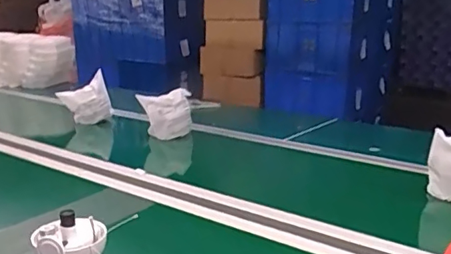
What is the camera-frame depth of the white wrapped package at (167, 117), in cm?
163.2
